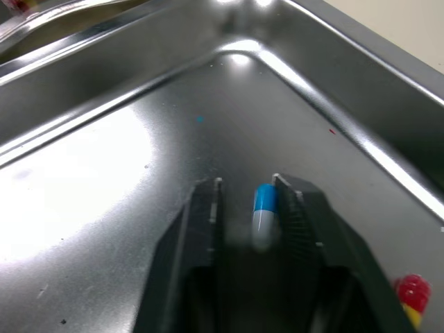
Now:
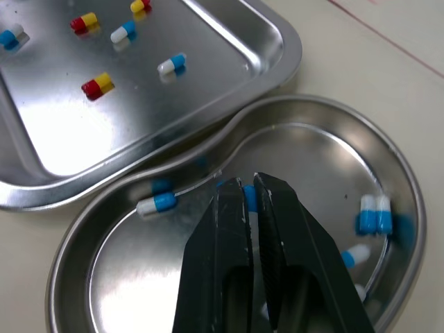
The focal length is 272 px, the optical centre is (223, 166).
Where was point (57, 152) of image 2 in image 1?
out of view
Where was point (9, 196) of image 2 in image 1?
out of view
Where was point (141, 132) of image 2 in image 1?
out of view
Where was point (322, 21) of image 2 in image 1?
out of view
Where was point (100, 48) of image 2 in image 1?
out of view
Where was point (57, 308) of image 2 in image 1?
out of view
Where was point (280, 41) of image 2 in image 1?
out of view
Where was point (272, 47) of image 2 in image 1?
out of view
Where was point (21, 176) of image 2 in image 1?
out of view
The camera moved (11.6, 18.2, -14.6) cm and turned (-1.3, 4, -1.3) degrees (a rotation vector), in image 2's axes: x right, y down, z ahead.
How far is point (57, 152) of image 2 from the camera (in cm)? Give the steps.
Same point in image 1: out of view, so can't triangulate
Depth by eye ≈ 16.1 cm
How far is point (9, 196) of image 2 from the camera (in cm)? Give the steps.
Same point in image 1: out of view, so can't triangulate
Depth by eye ≈ 12.2 cm
